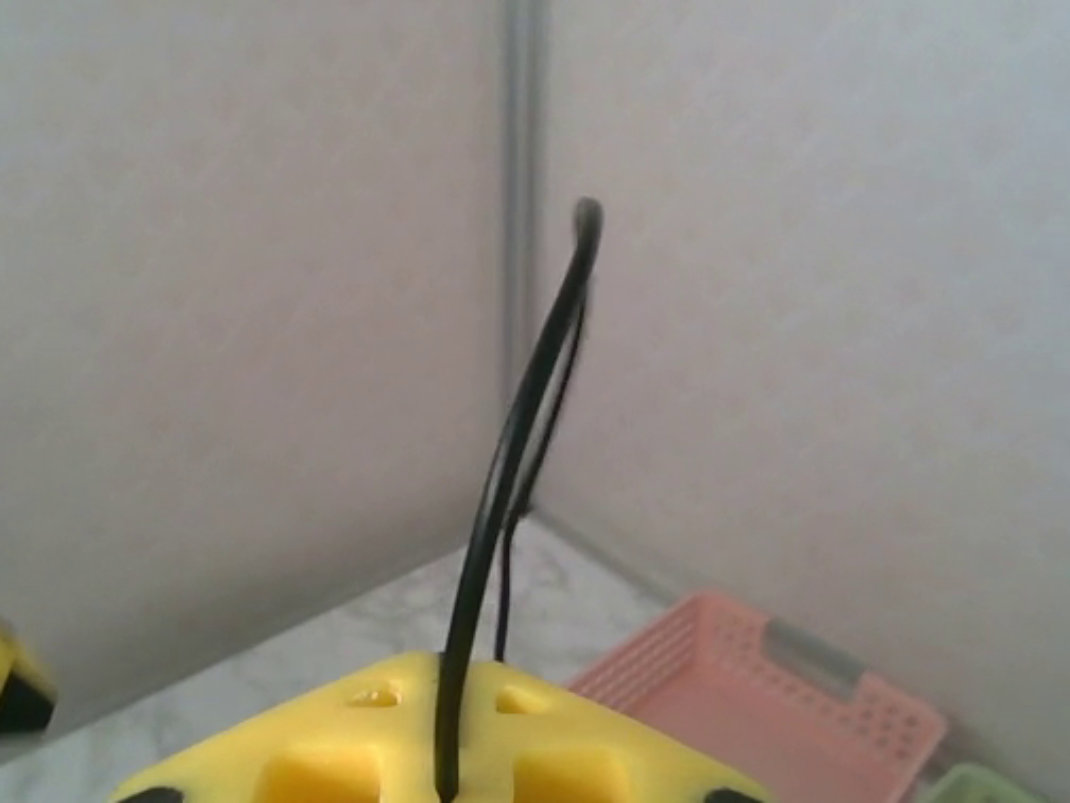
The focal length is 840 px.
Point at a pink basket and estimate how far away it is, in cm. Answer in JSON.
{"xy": [722, 676], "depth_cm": 72.8}
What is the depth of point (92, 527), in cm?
72.6
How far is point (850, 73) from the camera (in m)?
0.566
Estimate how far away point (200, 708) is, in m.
0.734
